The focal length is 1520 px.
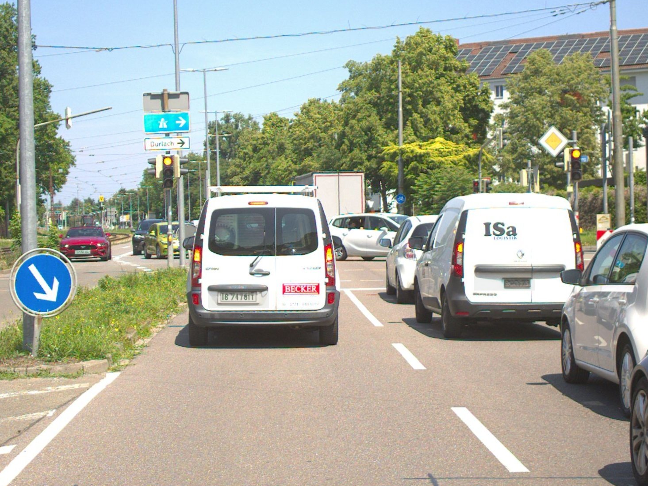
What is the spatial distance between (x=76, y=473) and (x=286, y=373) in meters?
5.91

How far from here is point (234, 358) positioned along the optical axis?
634 inches

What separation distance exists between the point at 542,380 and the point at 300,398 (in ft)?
8.83

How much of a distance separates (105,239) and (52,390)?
4678 cm

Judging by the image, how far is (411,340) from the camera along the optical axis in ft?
60.6

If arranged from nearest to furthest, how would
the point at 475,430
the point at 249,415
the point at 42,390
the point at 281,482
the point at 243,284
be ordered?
the point at 281,482, the point at 475,430, the point at 249,415, the point at 42,390, the point at 243,284

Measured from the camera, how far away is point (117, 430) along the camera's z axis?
10778 mm

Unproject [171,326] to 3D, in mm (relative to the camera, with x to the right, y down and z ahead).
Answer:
(-2065, 1119, 20482)

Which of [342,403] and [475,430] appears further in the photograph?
[342,403]

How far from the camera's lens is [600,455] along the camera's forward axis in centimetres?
978

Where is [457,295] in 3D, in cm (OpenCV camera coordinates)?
(165, 64, 1884)

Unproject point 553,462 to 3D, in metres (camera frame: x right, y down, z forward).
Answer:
(1.43, 1.35, 9.45)

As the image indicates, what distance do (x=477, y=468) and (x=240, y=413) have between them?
2940 mm

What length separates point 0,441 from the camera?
33.8 feet

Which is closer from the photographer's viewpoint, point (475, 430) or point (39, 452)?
point (39, 452)

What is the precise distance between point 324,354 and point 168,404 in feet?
14.7

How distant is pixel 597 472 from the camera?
909 centimetres

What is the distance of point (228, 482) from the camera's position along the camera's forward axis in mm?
8720

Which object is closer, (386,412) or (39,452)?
(39,452)

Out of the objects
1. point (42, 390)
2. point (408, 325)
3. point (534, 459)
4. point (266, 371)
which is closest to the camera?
point (534, 459)

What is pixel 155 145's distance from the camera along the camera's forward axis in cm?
3859

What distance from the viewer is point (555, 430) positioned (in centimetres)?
1080

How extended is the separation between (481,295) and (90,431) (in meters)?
8.24
